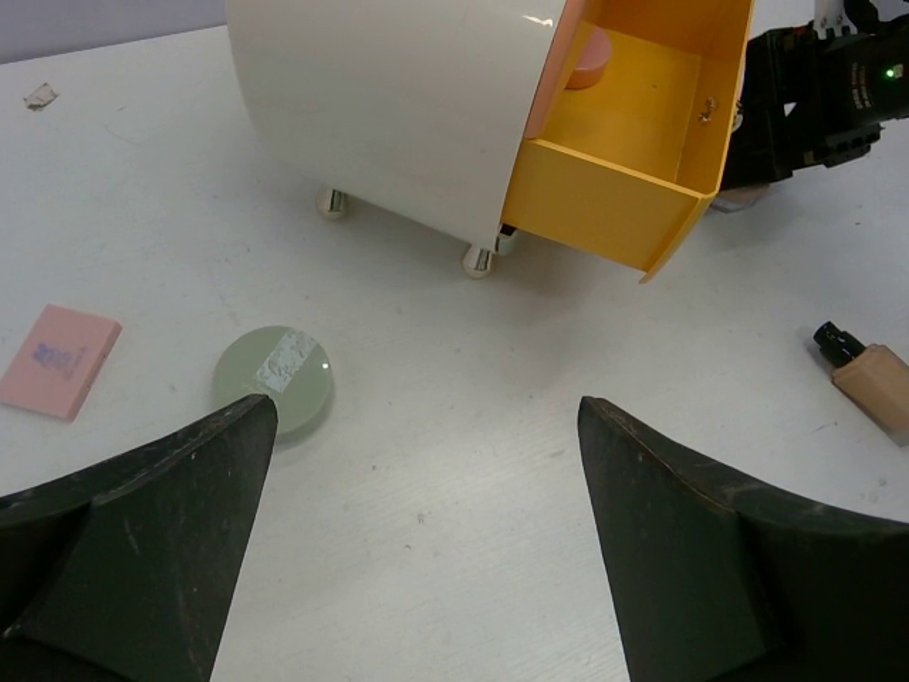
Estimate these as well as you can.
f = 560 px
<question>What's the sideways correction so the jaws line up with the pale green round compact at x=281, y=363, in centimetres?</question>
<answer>Left by 10.2 centimetres.</answer>
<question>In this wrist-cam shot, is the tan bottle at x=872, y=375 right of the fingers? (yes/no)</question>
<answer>Yes.</answer>
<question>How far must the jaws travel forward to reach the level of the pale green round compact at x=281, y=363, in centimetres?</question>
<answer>Roughly 14.1 centimetres.</answer>
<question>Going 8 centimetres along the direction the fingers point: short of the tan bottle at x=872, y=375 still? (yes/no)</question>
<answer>Yes.</answer>
